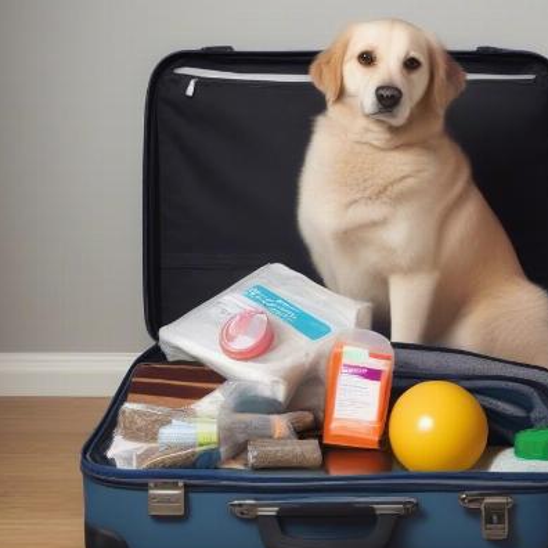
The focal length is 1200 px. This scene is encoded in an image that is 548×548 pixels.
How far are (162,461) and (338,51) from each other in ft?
1.97

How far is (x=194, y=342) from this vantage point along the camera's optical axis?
153 cm

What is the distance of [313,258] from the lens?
5.52 ft

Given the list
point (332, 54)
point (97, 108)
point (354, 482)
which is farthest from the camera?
point (97, 108)

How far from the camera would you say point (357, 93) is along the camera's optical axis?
5.17 ft

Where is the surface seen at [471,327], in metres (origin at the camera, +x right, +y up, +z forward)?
(0.27, -0.07, 1.63)

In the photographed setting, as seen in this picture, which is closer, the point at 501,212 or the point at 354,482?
the point at 354,482

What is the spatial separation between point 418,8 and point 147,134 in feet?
1.57

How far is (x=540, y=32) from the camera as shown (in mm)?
1871

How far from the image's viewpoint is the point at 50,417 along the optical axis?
192cm

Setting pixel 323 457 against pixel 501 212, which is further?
pixel 501 212

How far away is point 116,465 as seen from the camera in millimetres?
1336

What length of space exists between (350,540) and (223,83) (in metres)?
0.75

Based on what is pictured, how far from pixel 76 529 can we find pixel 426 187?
0.63 m

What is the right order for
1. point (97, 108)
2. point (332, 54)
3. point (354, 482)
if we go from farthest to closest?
1. point (97, 108)
2. point (332, 54)
3. point (354, 482)

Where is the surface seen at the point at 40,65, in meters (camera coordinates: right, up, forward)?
(-0.37, 0.33, 1.93)

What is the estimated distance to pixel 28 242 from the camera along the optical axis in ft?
6.55

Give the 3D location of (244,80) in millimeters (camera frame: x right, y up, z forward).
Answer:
(-43, 280, 1733)

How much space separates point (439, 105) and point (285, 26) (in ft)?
1.27

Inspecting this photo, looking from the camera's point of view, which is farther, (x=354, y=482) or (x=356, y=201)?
(x=356, y=201)

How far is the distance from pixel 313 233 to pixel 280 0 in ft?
1.40

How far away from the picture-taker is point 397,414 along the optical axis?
1374mm

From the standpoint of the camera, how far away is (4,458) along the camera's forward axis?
1.73 m
